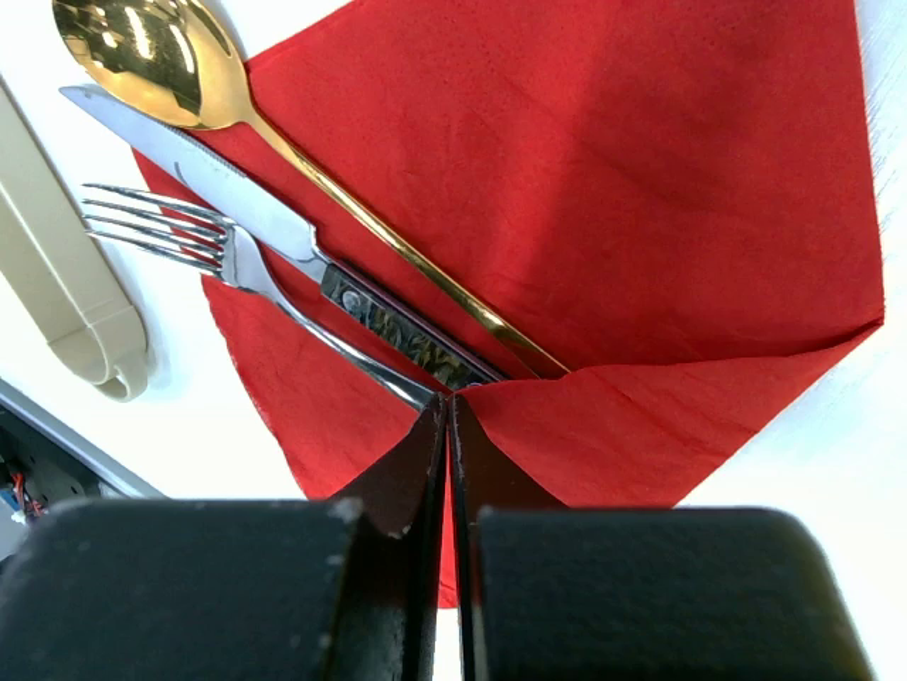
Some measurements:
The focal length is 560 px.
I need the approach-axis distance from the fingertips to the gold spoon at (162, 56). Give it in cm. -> Approx. 6.7 cm
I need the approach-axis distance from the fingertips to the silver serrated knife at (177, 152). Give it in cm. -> Approx. 7.5 cm
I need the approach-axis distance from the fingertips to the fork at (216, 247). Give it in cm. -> Approx. 6.3 cm
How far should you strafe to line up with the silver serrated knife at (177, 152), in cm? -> 8.5 cm left
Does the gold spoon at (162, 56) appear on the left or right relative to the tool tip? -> Left
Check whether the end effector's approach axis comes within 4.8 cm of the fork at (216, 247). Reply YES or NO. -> NO
